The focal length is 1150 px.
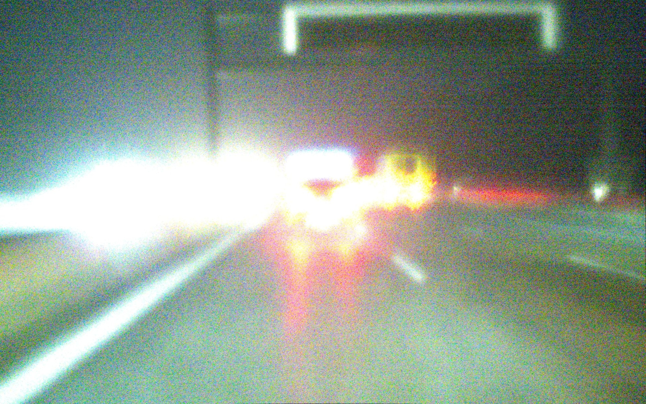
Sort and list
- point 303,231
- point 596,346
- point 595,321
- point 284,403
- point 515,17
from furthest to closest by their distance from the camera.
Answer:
point 515,17 > point 303,231 > point 595,321 > point 596,346 > point 284,403

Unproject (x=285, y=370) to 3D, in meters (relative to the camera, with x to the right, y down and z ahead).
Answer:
(-0.28, 1.33, 8.97)

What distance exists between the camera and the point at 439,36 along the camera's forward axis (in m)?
54.2

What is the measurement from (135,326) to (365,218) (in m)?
18.3

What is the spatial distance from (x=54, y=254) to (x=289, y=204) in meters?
16.3

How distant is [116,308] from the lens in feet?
45.1

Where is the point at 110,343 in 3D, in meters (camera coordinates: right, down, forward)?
(-1.96, 1.35, 10.77)

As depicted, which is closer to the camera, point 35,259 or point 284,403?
point 284,403

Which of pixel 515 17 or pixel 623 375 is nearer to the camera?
pixel 623 375

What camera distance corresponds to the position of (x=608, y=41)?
178 feet

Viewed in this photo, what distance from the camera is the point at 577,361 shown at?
982 cm

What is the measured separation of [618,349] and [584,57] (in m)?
45.3

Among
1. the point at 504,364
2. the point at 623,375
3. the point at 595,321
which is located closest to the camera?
the point at 623,375

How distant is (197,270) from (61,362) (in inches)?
393

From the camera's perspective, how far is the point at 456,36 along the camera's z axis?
54.3 metres

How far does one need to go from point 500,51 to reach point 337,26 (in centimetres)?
779

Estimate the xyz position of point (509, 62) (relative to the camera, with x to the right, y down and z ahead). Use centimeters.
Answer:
(888, -635, 5439)

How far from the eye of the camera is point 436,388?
342 inches

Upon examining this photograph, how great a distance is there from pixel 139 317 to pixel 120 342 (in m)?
2.09

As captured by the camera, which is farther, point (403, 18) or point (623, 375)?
point (403, 18)

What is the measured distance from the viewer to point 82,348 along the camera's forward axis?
10454 millimetres

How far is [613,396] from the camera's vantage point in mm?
8242

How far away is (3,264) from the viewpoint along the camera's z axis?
38.9 ft
